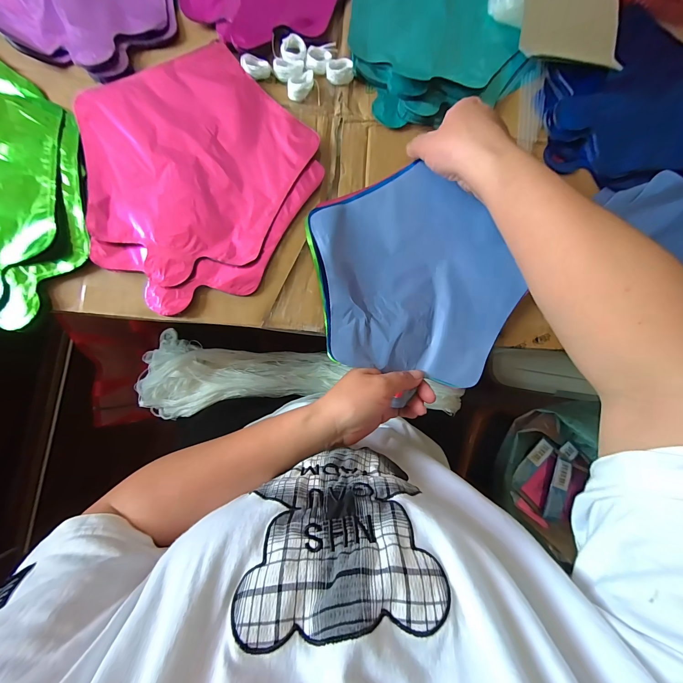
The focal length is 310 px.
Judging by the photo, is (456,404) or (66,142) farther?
(456,404)

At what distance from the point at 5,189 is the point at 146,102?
0.166 m

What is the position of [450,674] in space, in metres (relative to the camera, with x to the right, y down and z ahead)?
(0.049, 0.151, 0.139)

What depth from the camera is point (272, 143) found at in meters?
0.331

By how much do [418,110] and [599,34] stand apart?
0.886 ft

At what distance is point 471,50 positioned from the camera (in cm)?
37.5

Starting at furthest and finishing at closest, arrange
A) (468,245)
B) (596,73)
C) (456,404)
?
(456,404)
(596,73)
(468,245)

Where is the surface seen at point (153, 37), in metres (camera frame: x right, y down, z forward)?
(-0.211, -0.342, 0.346)

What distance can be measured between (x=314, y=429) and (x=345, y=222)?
21.8cm

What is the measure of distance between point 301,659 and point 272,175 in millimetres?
377

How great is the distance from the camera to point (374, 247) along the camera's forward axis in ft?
1.103

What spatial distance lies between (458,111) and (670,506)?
0.313m

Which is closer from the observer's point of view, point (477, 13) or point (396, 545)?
point (396, 545)

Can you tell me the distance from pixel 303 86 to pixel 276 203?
0.140 m

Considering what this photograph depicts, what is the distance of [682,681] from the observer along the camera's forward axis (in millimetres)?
120

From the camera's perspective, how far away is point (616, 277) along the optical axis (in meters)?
0.187

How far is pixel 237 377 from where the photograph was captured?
481 mm

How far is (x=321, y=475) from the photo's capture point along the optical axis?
24.1cm

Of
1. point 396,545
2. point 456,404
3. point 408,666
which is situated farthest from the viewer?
point 456,404

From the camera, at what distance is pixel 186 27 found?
35.5 cm

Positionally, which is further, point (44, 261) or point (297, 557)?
point (44, 261)

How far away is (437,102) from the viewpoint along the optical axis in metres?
0.346

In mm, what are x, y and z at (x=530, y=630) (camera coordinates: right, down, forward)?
(90, 138, 147)
